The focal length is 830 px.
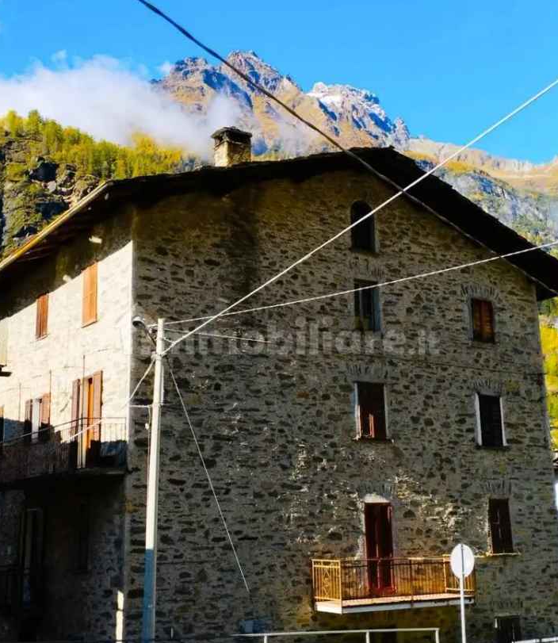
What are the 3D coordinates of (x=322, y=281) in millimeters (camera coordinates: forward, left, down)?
(19324, -1003, -938)

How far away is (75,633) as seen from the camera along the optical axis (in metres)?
16.8

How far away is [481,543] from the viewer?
20096 mm

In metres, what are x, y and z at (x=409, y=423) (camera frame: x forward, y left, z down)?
(19.71, -3.09, 2.42)

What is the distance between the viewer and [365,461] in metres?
18.8

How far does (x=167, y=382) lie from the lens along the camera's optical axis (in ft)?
54.3

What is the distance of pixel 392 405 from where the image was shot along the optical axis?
64.3 ft

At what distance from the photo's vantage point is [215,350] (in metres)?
17.4

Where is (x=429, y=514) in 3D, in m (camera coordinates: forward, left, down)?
(19.38, -3.50, 4.51)

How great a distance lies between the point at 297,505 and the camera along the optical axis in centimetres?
1760

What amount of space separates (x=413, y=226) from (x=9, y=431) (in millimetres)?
11713

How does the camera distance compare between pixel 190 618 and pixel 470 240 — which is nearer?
pixel 190 618

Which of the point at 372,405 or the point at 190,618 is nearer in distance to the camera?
the point at 190,618

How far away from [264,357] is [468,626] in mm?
7976

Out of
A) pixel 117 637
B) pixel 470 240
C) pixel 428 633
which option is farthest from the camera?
pixel 470 240

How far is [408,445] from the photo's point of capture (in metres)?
19.5

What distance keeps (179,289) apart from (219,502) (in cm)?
440

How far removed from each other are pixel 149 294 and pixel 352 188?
6492 millimetres

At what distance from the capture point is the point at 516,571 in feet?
66.9

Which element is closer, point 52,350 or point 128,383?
point 128,383

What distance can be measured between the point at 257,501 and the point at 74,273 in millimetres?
6831

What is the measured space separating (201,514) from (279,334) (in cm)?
436

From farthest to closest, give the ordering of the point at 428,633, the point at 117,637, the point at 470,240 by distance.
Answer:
the point at 470,240 > the point at 428,633 > the point at 117,637
